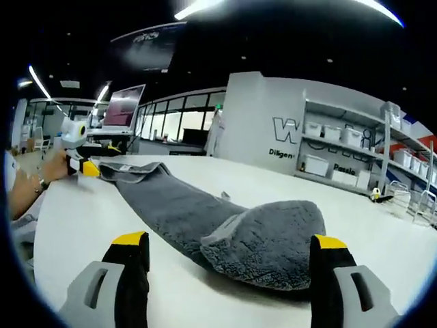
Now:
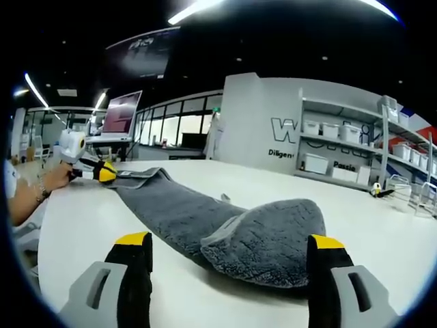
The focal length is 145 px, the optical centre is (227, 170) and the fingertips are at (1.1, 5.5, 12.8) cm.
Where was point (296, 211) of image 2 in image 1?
[297, 212]
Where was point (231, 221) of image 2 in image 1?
[231, 220]
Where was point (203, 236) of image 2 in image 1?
[203, 234]
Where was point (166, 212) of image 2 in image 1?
[165, 208]
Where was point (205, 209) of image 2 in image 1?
[204, 206]
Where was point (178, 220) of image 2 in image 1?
[177, 216]
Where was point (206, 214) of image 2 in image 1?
[205, 211]
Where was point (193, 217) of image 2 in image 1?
[192, 214]
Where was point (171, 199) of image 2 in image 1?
[170, 195]
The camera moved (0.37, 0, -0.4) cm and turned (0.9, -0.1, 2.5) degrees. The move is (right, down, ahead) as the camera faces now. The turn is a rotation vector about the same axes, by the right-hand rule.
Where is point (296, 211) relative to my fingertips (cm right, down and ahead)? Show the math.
In image 1: (297, 212)
Lens distortion: too large to triangulate
Estimated depth ≈ 19.3 cm
Right of the camera ≈ 10.3 cm
Down from the camera ≈ 6.2 cm
Offset = (right, down, depth) - fingertips = (10.3, 6.2, 19.3) - (1.1, 5.5, 12.8) = (9.2, 0.7, 6.5) cm
If I closed now, would that point be between the fingertips? no
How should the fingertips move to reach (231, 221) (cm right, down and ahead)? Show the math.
In image 1: (231, 220)
Lens distortion: small
Corrected for the turn = (231, 220) rotated by (-0.9, 0.1, -2.5) degrees = (234, 222)
Disparity in x = 234 - 231 = 3 px, too small to triangulate
Estimated depth ≈ 19.9 cm
Right of the camera ≈ 0.5 cm
Down from the camera ≈ 7.4 cm
Offset = (right, down, depth) - fingertips = (0.5, 7.4, 19.9) - (1.1, 5.5, 12.8) = (-0.6, 1.9, 7.1) cm
If I closed now, would that point be between the fingertips? no
